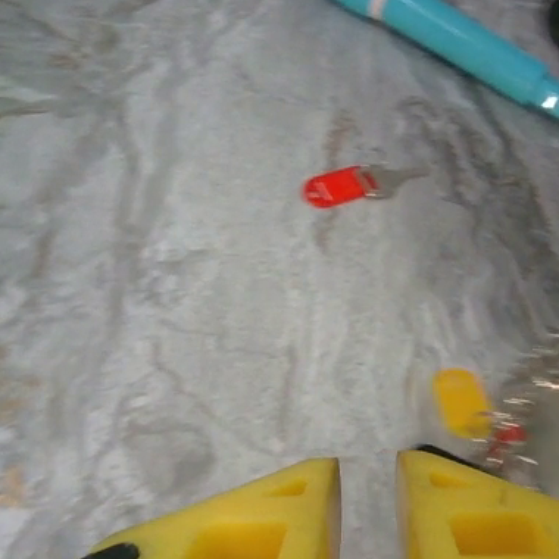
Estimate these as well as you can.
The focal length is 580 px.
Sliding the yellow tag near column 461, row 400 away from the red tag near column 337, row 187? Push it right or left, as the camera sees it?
Right
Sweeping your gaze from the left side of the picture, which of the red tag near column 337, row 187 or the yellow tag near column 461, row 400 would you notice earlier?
The red tag
